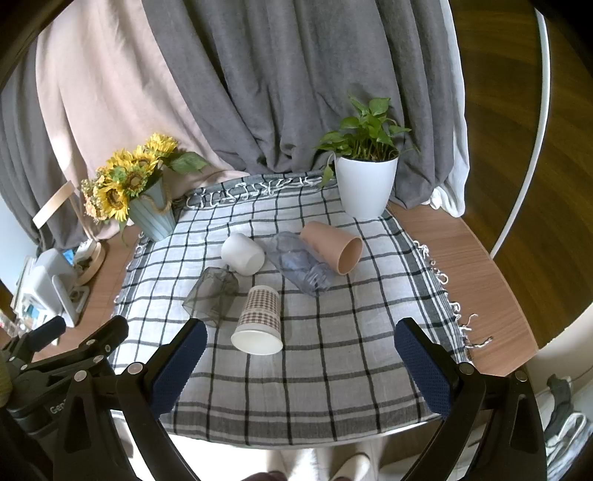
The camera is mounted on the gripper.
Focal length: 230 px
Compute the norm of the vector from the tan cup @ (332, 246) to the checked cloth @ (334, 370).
7.8 inches

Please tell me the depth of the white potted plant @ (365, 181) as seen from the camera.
16.9 inches

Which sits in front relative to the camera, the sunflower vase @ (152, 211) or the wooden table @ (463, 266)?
the wooden table

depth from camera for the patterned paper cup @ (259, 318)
11.7 inches

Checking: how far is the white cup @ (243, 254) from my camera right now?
15.7 inches

